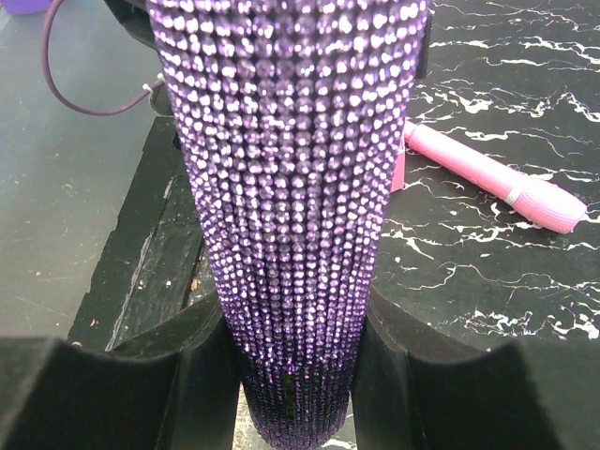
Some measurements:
The depth at the spot at pixel (28,43) is 65.1 centimeters.
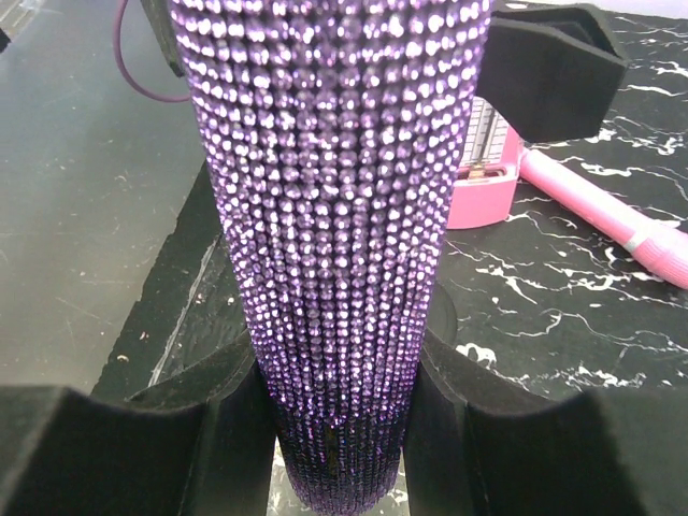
The depth at the spot at pixel (182,122) is 53.6 centimeters.
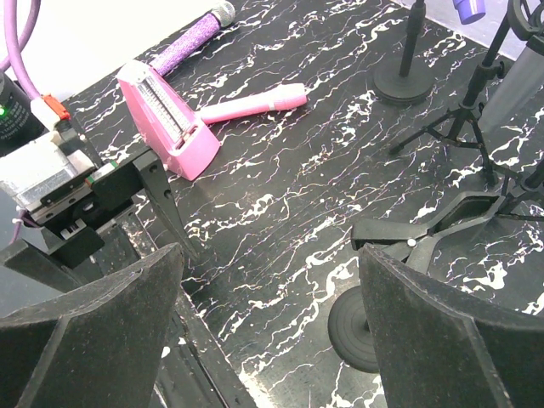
The depth at the spot at pixel (28,319) is 6.7 centimeters.
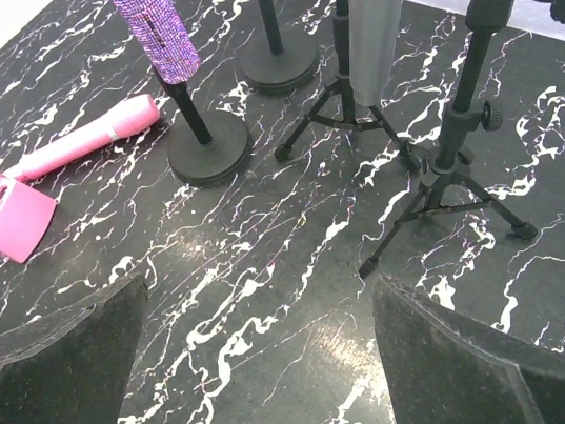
The depth at the spot at pixel (0,310) is 47.7 centimeters.
